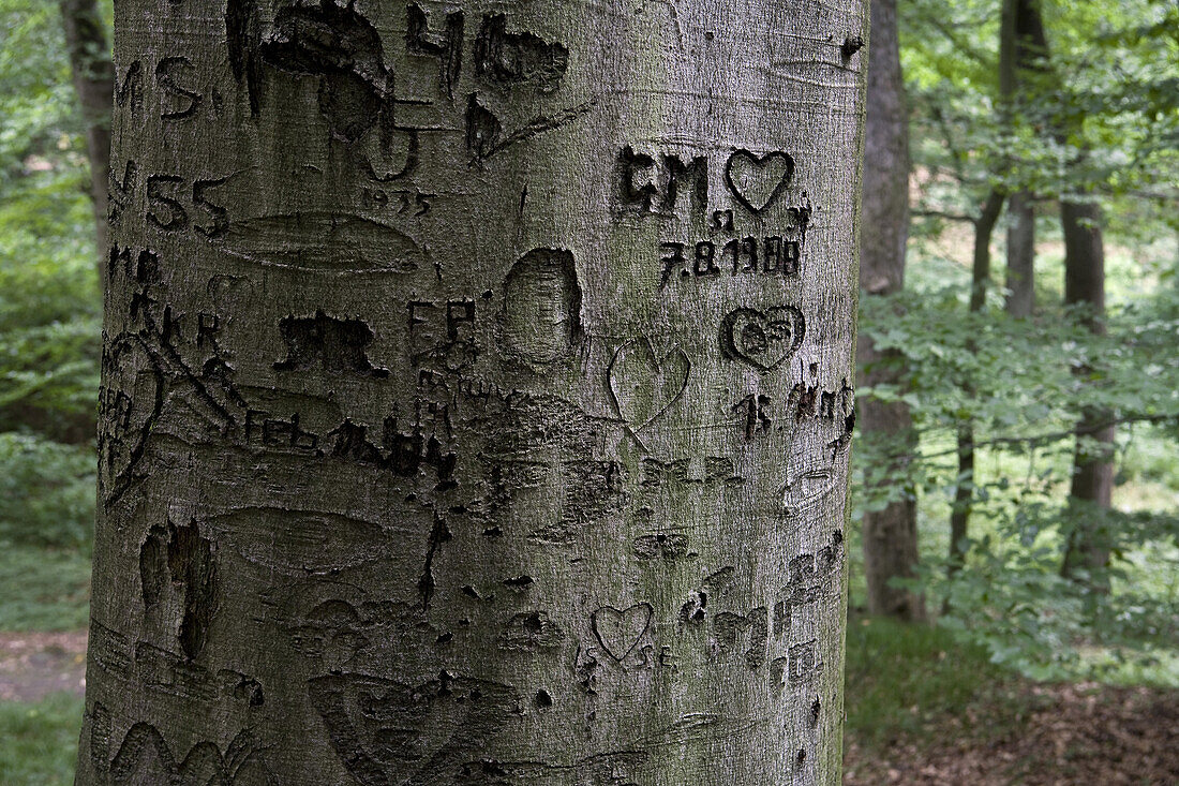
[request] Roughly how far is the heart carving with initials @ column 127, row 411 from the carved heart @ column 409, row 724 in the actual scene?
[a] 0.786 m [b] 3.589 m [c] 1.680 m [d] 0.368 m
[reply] [d] 0.368 m
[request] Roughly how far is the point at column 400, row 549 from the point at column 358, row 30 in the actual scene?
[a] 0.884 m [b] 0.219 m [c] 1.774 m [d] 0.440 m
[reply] [d] 0.440 m
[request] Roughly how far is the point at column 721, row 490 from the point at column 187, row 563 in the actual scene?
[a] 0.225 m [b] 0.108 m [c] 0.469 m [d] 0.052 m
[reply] [c] 0.469 m
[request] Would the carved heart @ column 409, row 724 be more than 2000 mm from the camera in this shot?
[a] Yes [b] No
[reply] [b] No
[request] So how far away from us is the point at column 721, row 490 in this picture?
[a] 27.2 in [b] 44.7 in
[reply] [b] 44.7 in
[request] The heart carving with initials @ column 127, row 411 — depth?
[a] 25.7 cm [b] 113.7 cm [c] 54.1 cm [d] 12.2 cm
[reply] [b] 113.7 cm
